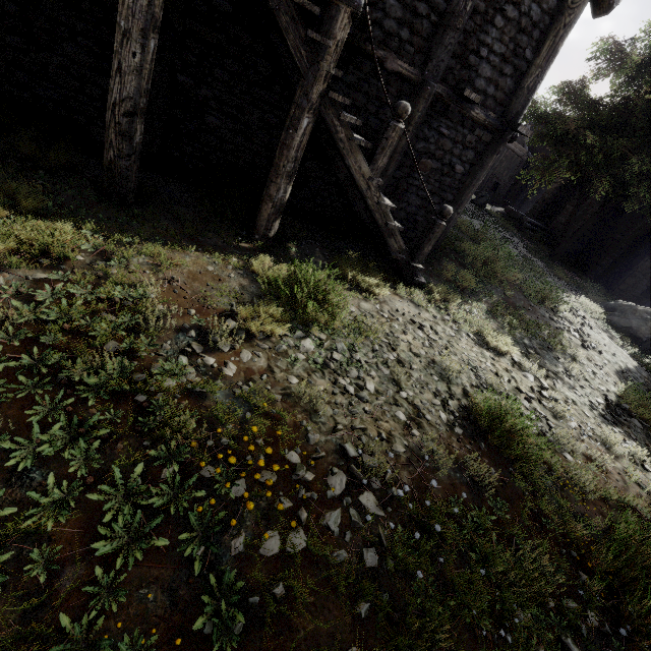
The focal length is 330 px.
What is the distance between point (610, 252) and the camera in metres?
20.6

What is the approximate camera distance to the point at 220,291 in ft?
14.9

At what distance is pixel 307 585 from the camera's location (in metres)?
2.33

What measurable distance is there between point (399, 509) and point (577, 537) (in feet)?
7.91

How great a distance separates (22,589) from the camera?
1.79 meters

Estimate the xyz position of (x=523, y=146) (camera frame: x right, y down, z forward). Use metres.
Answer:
(20.70, -18.68, 34.06)

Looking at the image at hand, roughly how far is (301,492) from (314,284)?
2.94 m

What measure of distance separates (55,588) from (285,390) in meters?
2.25

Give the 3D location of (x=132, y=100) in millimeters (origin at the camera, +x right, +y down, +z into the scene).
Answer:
(-2676, -3128, 4520)

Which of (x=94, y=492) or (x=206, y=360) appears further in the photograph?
(x=206, y=360)

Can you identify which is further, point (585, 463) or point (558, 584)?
point (585, 463)

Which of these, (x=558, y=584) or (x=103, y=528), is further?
(x=558, y=584)

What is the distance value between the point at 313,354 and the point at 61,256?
10.3 feet

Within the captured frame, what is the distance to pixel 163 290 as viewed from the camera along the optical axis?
13.2 feet

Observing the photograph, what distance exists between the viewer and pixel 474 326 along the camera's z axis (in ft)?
24.4

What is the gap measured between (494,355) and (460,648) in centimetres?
527

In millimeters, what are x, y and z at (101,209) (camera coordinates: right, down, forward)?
(-3311, -1719, 4805)

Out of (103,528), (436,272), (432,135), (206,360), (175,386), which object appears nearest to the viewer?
(103,528)

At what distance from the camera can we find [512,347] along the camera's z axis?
7.00m

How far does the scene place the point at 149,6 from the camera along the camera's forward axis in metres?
4.02

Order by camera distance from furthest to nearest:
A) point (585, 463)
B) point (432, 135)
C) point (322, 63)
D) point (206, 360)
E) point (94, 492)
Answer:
point (432, 135), point (585, 463), point (322, 63), point (206, 360), point (94, 492)

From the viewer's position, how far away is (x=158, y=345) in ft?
10.7

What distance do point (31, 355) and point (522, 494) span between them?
17.4 feet
